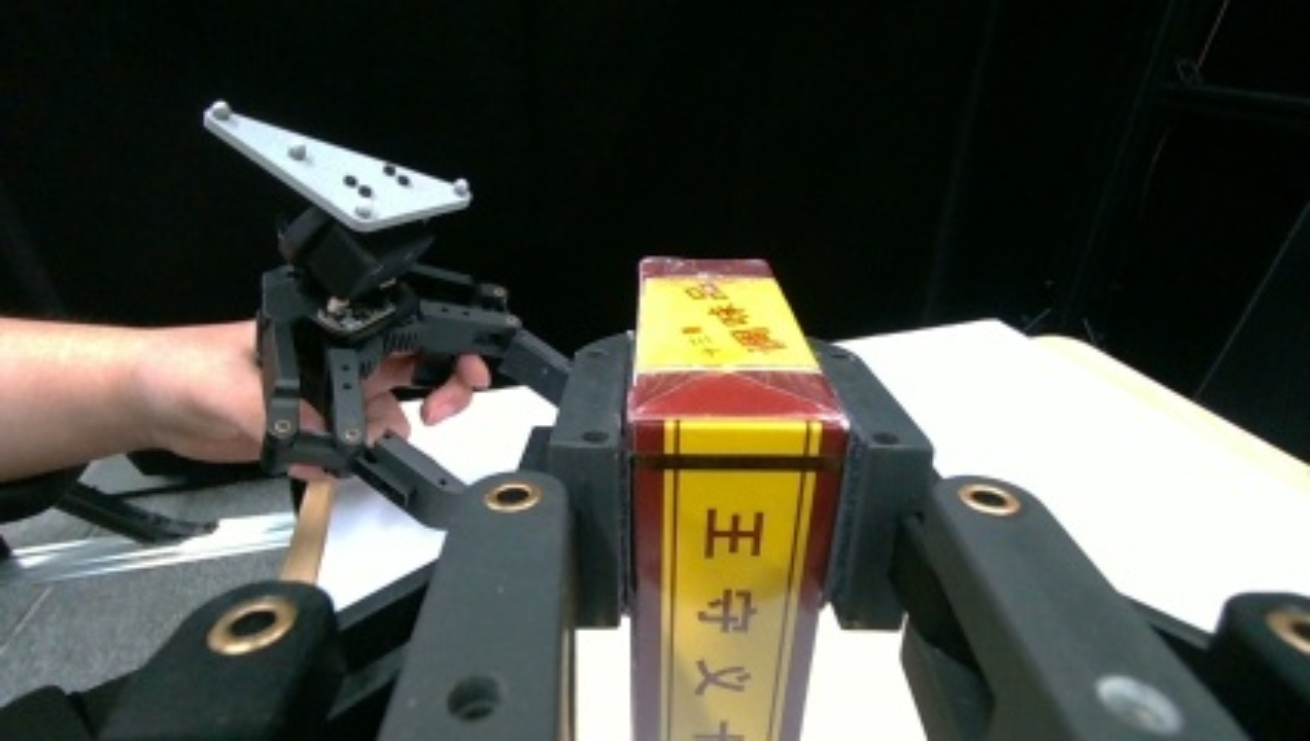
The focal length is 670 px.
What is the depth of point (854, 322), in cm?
132.0
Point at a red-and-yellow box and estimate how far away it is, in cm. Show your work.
Position in the image: (733, 412)
Edges: (634, 498), (835, 498)
Apparent size = 835 - 634 = 201 px
Physical size: about 2.5 cm
Depth = focal length * physical size / apparent size = 670 * 2.5 / 201 = 8.3 cm
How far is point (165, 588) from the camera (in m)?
1.17
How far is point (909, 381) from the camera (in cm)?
46.6
